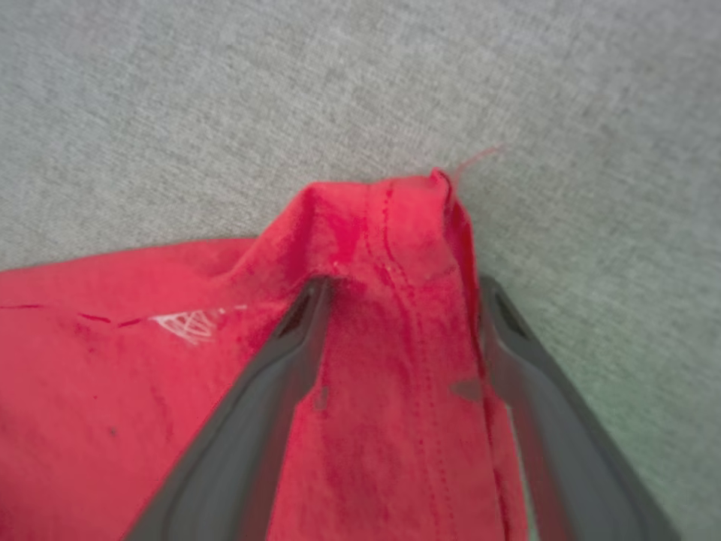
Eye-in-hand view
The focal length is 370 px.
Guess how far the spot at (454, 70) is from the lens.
Around 9.9 cm.
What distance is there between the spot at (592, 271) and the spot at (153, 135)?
Around 14.5 cm.
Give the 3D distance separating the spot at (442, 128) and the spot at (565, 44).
Around 3.8 cm.
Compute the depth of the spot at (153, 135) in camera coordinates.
Around 13.0 cm.
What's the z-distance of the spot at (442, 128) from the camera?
Around 10.2 cm.
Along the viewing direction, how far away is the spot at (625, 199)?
Around 9.1 cm.
